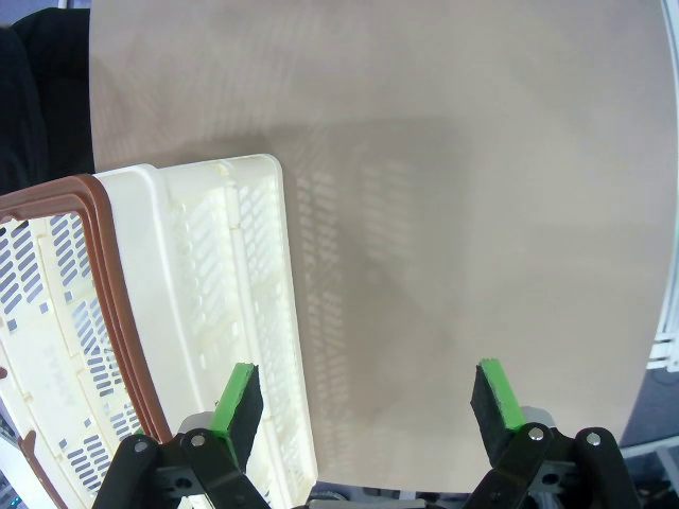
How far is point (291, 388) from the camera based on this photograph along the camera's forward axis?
1.158 ft

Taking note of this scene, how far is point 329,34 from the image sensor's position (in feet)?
0.916

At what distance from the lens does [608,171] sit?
0.256m

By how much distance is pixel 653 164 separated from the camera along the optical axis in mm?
241

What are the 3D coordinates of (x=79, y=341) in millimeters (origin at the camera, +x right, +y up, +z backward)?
(-289, -90, -354)

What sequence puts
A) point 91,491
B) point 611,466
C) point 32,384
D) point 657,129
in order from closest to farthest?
point 611,466, point 657,129, point 32,384, point 91,491

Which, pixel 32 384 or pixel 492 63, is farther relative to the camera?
pixel 32 384

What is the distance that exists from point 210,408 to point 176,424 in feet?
0.120

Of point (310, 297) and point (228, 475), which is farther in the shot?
point (310, 297)

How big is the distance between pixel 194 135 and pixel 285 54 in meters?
0.114

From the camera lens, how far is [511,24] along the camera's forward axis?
242 millimetres

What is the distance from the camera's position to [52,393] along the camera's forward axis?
1.011 feet

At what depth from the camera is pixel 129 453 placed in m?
0.082

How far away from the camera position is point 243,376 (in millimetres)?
122

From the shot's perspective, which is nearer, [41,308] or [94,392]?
[41,308]

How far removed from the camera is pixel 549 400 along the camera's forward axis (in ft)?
1.066

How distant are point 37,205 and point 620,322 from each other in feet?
1.441

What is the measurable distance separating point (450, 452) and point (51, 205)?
16.20 inches

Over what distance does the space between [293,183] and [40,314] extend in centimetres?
29.1

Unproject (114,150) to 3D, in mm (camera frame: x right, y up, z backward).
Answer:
(-245, 121, -358)

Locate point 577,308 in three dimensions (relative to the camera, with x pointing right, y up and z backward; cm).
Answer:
(21.2, -4.2, -29.4)

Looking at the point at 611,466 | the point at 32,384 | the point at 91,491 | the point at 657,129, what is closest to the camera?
the point at 611,466

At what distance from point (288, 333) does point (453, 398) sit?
6.77 inches
